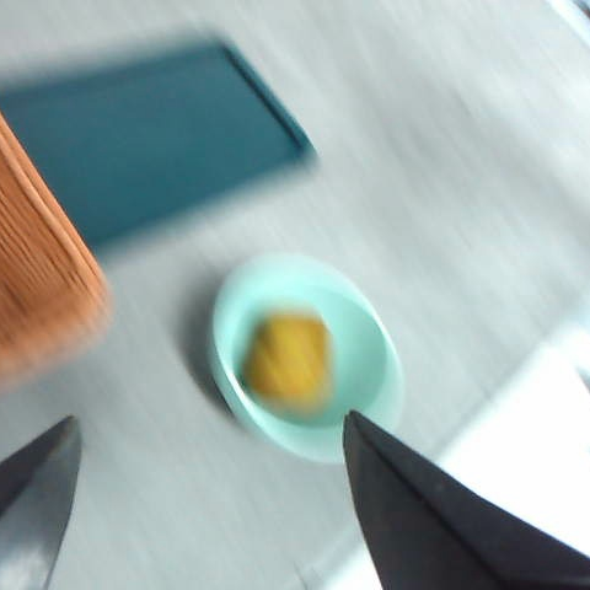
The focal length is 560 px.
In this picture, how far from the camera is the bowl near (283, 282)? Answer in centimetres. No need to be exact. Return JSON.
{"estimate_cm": 39}

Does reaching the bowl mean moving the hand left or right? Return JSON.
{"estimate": "right"}

